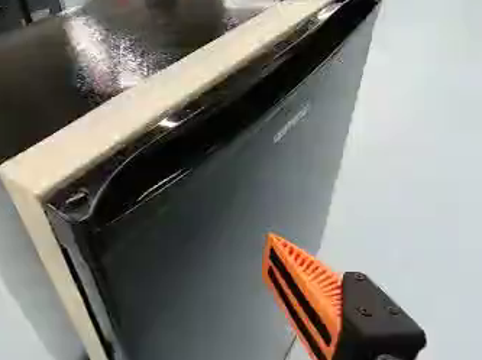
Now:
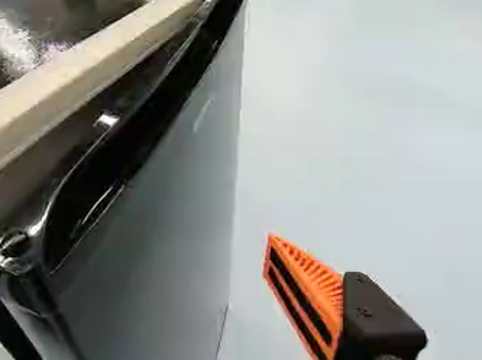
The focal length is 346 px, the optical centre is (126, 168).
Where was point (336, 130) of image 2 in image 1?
[436, 158]
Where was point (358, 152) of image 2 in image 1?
[462, 185]
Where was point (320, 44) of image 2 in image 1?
[422, 60]
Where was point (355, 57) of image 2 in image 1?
[464, 78]
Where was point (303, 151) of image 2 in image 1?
[395, 177]
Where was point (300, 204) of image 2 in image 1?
[388, 236]
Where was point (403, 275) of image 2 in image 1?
out of view
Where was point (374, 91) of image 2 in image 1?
out of view
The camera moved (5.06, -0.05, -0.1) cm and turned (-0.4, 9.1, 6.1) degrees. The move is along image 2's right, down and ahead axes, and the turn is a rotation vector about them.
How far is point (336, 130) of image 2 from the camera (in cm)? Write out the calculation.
Match in image 1: (436, 158)
Lens distortion: too large to triangulate
Estimated depth: about 140.7 cm
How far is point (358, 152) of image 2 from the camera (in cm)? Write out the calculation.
Match in image 1: (462, 185)
Lens distortion: too large to triangulate
Estimated depth: about 129.5 cm
